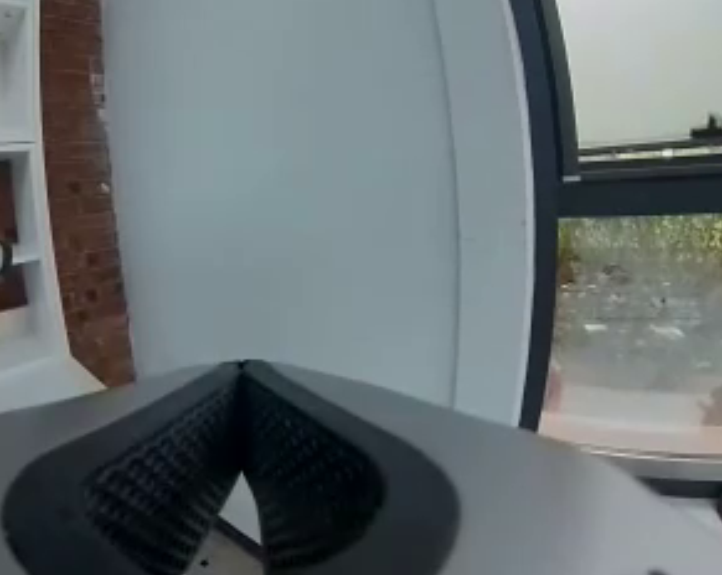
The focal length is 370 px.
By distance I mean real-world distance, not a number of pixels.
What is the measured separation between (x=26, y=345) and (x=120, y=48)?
890 millimetres

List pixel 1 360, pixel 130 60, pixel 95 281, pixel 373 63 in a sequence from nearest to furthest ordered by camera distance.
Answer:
pixel 373 63
pixel 1 360
pixel 130 60
pixel 95 281

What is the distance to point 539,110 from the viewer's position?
2.051ft

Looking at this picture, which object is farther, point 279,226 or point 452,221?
point 279,226

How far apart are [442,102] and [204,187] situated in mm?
549

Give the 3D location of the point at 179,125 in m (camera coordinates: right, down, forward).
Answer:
(-0.423, -0.378, 0.753)

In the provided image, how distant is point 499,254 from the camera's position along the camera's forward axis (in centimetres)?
53.0

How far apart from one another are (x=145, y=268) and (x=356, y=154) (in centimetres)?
76.5

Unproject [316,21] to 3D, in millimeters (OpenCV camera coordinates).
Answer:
(-55, -447, 527)

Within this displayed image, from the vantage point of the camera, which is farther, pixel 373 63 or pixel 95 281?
pixel 95 281

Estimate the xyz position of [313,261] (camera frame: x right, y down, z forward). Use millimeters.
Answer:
(-85, -46, 694)

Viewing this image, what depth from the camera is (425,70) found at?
1.618 feet

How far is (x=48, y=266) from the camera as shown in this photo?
63.6 cm

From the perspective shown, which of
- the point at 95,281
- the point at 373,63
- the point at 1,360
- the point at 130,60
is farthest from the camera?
the point at 95,281

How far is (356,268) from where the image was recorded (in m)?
0.658

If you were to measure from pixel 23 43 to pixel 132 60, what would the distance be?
340 millimetres

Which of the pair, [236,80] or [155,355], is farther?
[155,355]

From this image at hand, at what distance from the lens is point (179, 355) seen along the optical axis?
3.338 feet

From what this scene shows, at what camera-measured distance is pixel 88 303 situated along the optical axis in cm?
98.7

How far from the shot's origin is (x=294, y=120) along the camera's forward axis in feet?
2.015

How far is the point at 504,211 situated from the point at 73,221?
111.8 centimetres

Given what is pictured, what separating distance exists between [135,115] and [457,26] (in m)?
0.873

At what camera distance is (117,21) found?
0.750 metres
